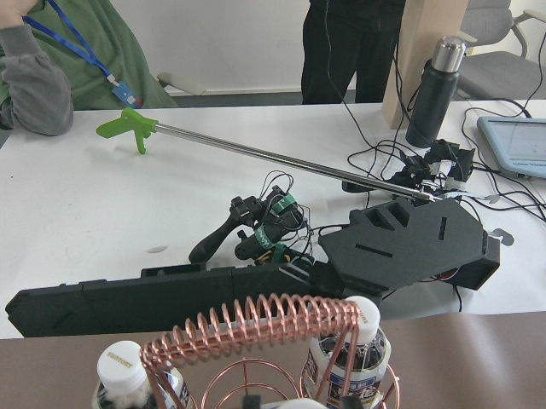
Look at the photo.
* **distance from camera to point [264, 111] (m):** 1.052
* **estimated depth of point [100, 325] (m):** 0.545
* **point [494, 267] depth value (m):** 0.576
